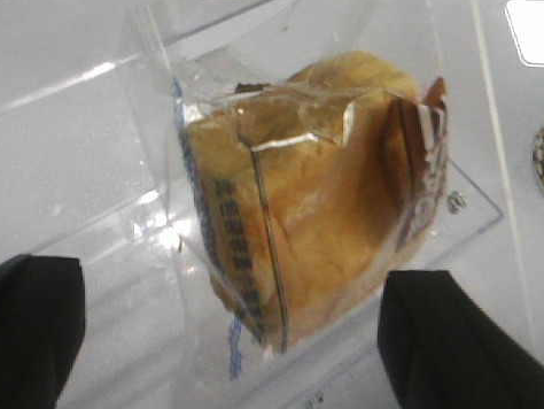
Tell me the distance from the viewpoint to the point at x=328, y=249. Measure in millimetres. roughly 171 mm
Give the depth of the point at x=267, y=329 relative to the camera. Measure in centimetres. roughly 17.6 cm
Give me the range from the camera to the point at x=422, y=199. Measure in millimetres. roughly 180 mm
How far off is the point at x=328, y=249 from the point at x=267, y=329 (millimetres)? roughly 31 mm
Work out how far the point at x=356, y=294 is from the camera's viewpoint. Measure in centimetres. roughly 19.1 cm
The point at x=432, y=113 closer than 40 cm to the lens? yes
